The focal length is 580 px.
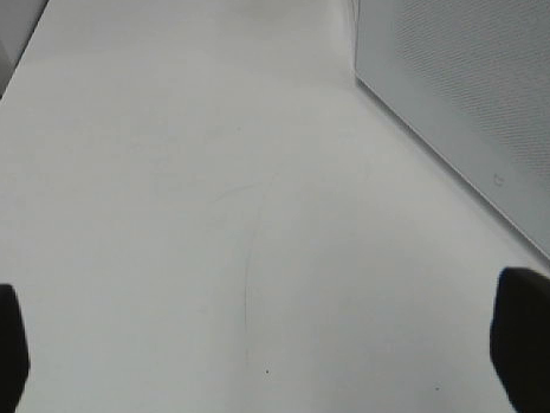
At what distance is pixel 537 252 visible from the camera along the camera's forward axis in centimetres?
42.7

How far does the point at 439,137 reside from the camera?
18.56 inches

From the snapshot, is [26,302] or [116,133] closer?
[26,302]

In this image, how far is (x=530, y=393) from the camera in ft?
0.367

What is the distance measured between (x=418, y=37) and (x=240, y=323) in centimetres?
24.8

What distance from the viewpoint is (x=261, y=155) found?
500mm

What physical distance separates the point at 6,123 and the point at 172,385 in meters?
0.316

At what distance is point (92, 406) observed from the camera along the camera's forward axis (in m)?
0.373

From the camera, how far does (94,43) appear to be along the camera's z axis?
24.30 inches

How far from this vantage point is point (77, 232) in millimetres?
459

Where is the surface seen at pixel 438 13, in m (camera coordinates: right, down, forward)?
(0.114, -0.135, 0.408)

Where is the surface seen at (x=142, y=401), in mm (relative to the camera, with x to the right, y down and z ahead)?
(-84, 123, 373)

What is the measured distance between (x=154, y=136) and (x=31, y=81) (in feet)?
0.534

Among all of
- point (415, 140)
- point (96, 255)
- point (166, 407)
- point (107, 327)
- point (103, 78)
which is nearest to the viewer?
point (166, 407)

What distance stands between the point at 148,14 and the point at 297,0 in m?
0.167

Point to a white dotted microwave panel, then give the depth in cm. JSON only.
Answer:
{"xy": [511, 82], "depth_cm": 37.3}

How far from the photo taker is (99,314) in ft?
1.353

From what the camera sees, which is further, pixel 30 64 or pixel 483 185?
pixel 30 64
